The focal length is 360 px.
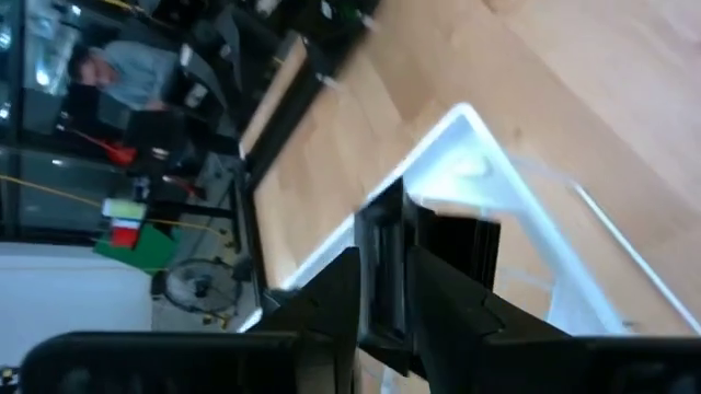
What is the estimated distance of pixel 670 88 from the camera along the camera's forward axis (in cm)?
22.7

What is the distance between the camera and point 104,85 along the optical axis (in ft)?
6.860

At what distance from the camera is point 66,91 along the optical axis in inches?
119.17

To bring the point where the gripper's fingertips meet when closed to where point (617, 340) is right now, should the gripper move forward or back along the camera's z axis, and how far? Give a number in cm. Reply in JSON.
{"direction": "back", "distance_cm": 7.4}

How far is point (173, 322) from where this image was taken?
152.61 inches

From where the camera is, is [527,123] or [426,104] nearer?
[527,123]

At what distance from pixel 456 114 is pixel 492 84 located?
19.8cm

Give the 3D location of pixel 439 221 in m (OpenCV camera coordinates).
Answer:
(0.034, 0.008, 0.141)

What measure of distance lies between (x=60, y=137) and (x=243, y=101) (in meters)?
3.888

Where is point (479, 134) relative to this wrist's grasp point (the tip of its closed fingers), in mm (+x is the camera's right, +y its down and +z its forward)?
(47, -49, 51)

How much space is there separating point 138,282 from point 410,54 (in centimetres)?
472.2

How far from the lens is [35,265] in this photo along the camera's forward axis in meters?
3.718

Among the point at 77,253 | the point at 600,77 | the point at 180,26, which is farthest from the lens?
the point at 77,253

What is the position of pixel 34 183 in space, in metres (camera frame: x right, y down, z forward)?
(-3.121, -0.169, 3.430)

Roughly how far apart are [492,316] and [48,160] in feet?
14.226

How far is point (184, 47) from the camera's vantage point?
338mm

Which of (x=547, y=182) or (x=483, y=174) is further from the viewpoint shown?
(x=547, y=182)

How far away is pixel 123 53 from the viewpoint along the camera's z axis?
207.5 centimetres

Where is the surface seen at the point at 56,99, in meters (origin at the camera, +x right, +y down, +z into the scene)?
(-2.575, -0.881, 3.038)

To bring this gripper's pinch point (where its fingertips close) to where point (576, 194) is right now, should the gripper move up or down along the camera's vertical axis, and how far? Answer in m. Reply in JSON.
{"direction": "up", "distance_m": 0.024}

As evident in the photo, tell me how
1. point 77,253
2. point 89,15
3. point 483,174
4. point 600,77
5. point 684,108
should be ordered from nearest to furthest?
1. point 483,174
2. point 684,108
3. point 600,77
4. point 89,15
5. point 77,253

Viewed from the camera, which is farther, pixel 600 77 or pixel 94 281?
pixel 94 281

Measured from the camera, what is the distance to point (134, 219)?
93.10 inches

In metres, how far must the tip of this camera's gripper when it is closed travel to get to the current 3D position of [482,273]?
0.044

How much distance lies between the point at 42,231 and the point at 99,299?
98.3cm

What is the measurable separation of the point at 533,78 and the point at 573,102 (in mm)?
44

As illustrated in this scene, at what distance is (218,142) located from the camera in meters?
2.665
